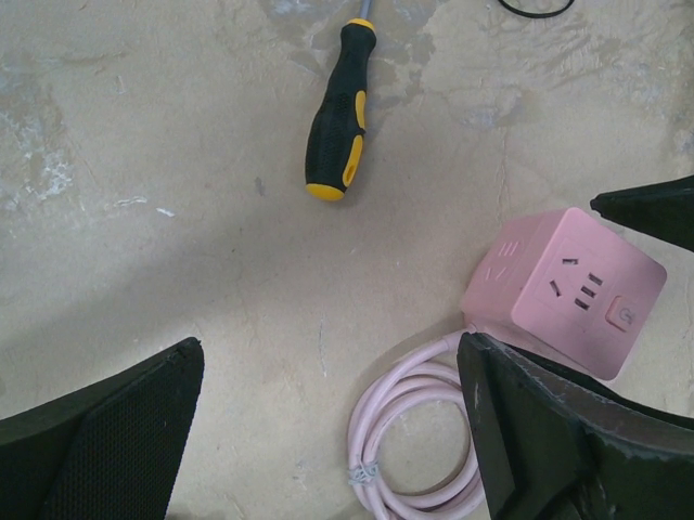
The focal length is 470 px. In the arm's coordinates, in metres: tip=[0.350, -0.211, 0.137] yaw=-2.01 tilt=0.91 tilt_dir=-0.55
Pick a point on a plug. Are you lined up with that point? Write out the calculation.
Plug: at (564, 287)
Where the gripper would land, going straight down: (316, 318)
Error right in the picture ≈ 0.102 m
Error up in the picture ≈ 0.019 m
Picture right, in the arm's axes = (cos(yaw), sin(yaw)) = (cos(-2.01), sin(-2.01)) = (-0.425, -0.905)
Picture up, in the arm's axes = (-sin(yaw), cos(yaw)) = (0.905, -0.425)
Move = error right × picture right + error up × picture up = 0.102 × (-0.425, -0.905) + 0.019 × (0.905, -0.425) = (-0.026, -0.100) m
New position = tip + move = (0.350, -0.211) + (-0.026, -0.100) = (0.324, -0.311) m
Distance to move = √((-0.026)² + (-0.100)²) = 0.103 m
Lined up (within 0.02 m)? 0.103 ≥ 0.02, so no
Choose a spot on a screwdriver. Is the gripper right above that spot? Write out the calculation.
Screwdriver: at (337, 127)
Where the gripper would land, going straight down: (316, 318)
Error right in the picture ≈ 0.008 m
Error up in the picture ≈ 0.101 m
Picture right, in the arm's axes = (cos(yaw), sin(yaw)) = (cos(-2.01), sin(-2.01)) = (-0.425, -0.905)
Picture up, in the arm's axes = (-sin(yaw), cos(yaw)) = (0.905, -0.425)
Move = error right × picture right + error up × picture up = 0.008 × (-0.425, -0.905) + 0.101 × (0.905, -0.425) = (0.088, -0.050) m
New position = tip + move = (0.350, -0.211) + (0.088, -0.050) = (0.438, -0.261) m
Distance to move = √(0.088² + (-0.050)²) = 0.101 m
Lined up (within 0.02 m)? 0.101 ≥ 0.02, so no
